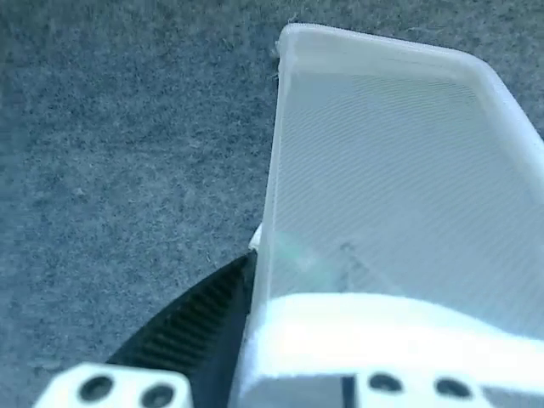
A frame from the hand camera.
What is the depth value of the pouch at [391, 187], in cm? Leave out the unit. 20.1
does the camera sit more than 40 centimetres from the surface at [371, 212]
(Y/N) N
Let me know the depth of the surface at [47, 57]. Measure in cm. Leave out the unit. 26.2
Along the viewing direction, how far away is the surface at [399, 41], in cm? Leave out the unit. 23.3
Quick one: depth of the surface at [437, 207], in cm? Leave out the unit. 19.8
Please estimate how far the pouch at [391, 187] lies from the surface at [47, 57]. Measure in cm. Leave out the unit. 24.1
